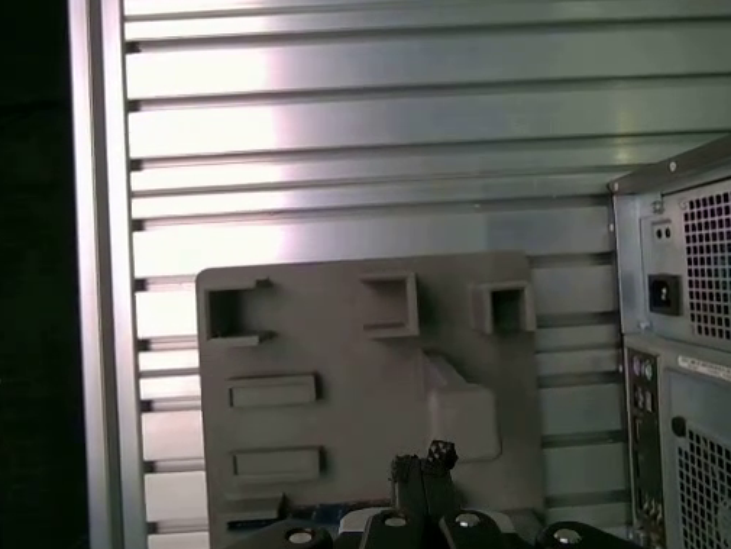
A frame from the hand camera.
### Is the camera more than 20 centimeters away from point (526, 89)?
yes

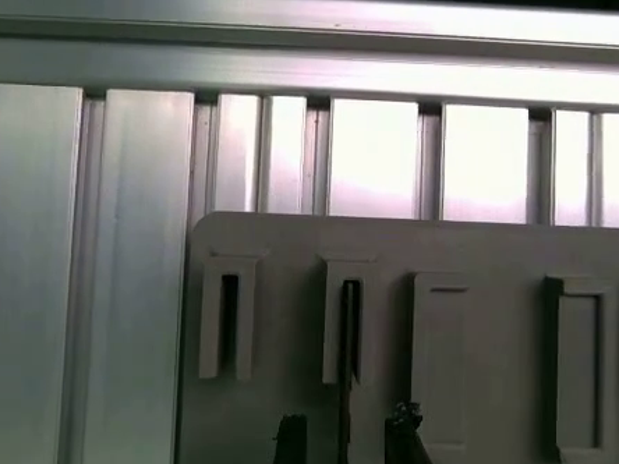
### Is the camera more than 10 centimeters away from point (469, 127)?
yes

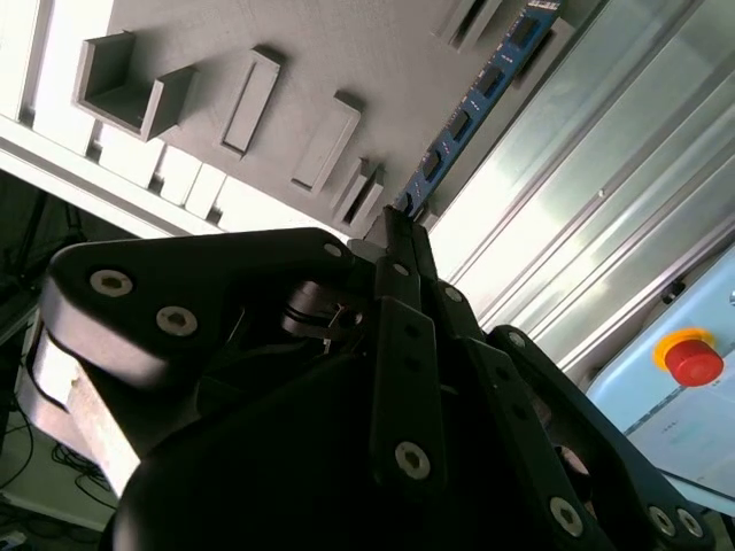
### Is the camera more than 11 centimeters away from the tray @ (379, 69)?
yes

